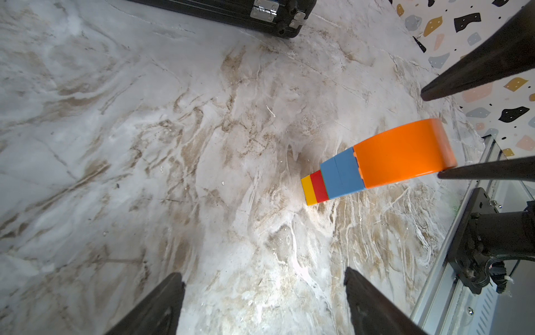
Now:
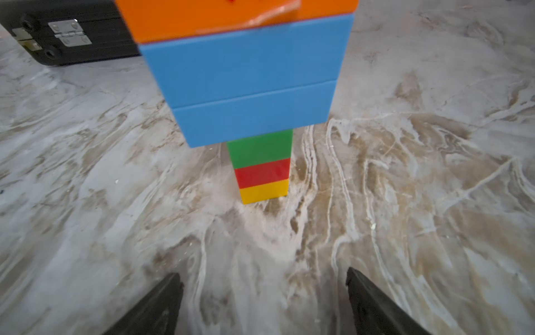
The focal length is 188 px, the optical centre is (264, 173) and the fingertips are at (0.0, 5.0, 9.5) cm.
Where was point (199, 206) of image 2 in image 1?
[284, 205]
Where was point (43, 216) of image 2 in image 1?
[177, 210]
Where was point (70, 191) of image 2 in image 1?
[188, 189]
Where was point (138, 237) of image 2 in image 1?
[254, 226]
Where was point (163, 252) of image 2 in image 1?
[272, 234]
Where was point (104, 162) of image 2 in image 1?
[204, 164]
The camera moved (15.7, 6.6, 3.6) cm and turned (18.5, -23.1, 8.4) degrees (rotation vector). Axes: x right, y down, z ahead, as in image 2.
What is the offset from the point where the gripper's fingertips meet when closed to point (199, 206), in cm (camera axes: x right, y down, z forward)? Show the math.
Match in image 1: (284, 205)
Lens distortion: small
Without the rotation = (284, 205) rotated by (-18.5, 23.1, -8.4) degrees = (390, 274)
Parallax in x = 390 - 199 = 191 px
Pixels from centre = 390 - 264 = 126 px
Depth = (focal length * move right - pixels from centre * move ahead) / parallax = (188 * 15.7 - 126 * 3.6) / 191 = (2951.6 - 453.6) / 191 = 2498 / 191 = 13.1 cm
Right of the camera ≈ -4.5 cm
Down from the camera ≈ 2.1 cm
Offset = (right, down, depth) - fingertips = (-4.5, 2.1, 13.1) - (0.0, 5.0, 9.5) = (-4.5, -2.9, 3.6) cm
Would closing now pinch that exact spot? no
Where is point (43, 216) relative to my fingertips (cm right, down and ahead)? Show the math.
Match in image 1: (177, 210)
Lens distortion: small
Without the rotation = (177, 210) rotated by (-18.5, 23.1, -8.4) degrees = (264, 281)
Parallax in x = 264 - 43 = 221 px
Pixels from centre = 264 - 264 = 0 px
Depth = (focal length * move right - pixels from centre * move ahead) / parallax = (188 * 15.7 - 0 * 3.6) / 221 = (2951.6 - 0) / 221 = 2951.6 / 221 = 13.4 cm
Right of the camera ≈ -15.8 cm
Down from the camera ≈ 2.8 cm
Offset = (right, down, depth) - fingertips = (-15.8, 2.8, 13.4) - (0.0, 5.0, 9.5) = (-15.8, -2.2, 3.9) cm
Would closing now pinch that exact spot? no
